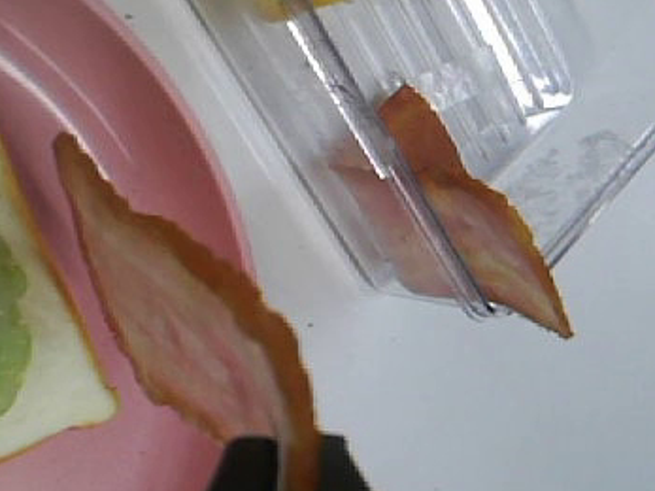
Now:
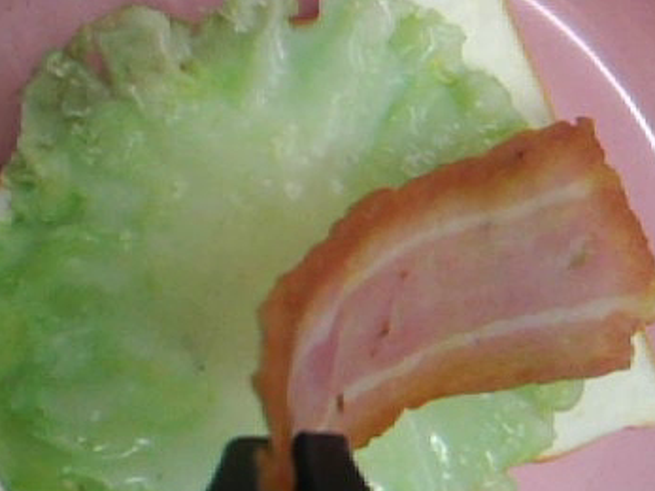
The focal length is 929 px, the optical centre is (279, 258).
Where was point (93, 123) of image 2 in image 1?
out of view
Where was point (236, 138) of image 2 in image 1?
out of view
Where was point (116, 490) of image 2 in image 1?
out of view
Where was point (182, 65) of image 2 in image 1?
out of view
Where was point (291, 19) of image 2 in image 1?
out of view
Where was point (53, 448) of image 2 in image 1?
out of view
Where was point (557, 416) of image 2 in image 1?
out of view
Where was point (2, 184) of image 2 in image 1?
out of view
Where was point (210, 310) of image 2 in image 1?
out of view
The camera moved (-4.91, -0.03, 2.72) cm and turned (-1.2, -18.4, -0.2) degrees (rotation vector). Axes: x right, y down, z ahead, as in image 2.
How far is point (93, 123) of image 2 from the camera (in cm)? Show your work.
Same point in image 1: out of view, so can't triangulate
Depth ~ 16.4 cm
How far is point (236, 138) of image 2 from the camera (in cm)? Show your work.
Same point in image 1: out of view, so can't triangulate
Depth ~ 16.9 cm
